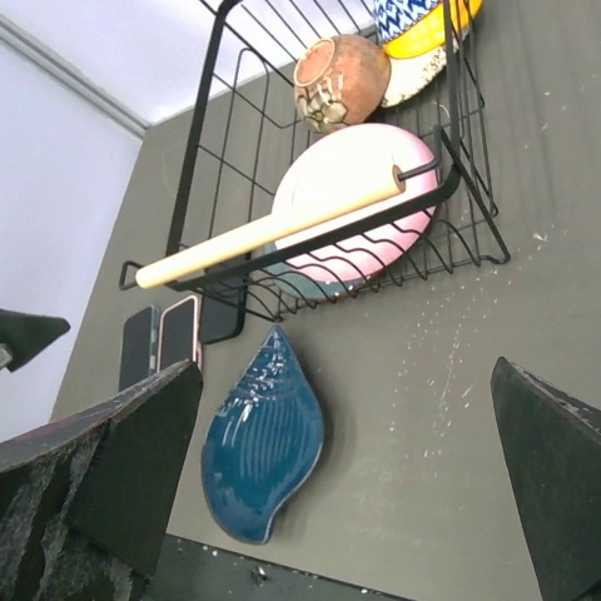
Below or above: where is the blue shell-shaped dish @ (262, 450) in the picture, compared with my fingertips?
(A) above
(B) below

(B) below

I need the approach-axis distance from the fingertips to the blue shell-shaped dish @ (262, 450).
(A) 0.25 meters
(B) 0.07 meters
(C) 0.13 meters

(C) 0.13 meters

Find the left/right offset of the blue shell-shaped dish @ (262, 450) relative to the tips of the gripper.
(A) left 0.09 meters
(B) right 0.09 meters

(A) left 0.09 meters

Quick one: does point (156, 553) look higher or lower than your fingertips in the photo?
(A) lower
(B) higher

(A) lower

